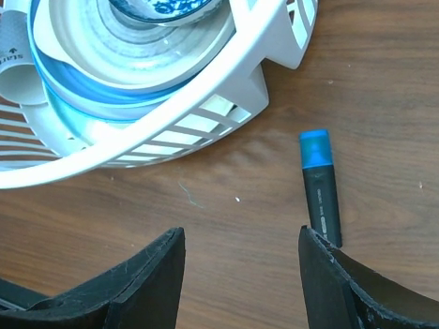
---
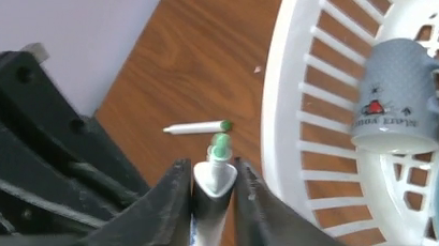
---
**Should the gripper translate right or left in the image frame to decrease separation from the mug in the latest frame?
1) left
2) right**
2) right

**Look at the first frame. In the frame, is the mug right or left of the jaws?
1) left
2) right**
1) left

